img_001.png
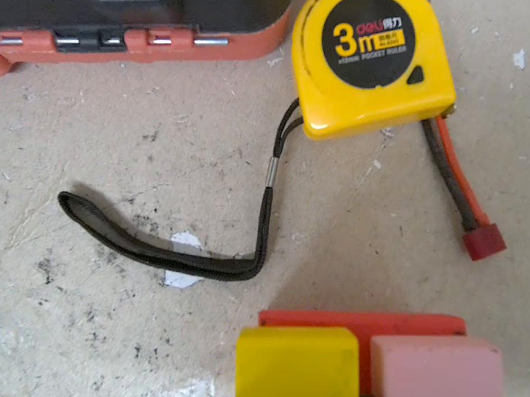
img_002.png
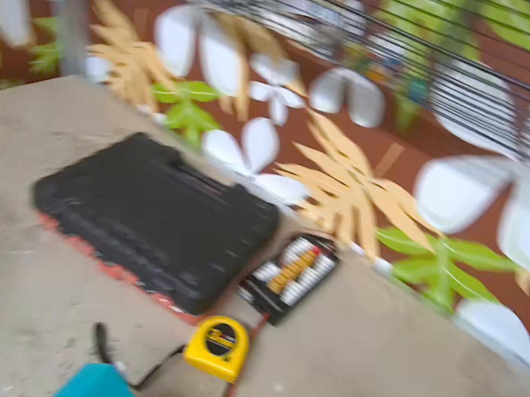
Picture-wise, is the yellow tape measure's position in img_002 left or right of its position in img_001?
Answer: left
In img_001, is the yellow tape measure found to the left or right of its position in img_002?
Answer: right
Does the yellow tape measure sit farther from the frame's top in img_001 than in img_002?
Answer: no
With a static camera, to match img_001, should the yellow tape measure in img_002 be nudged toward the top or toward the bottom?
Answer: toward the top
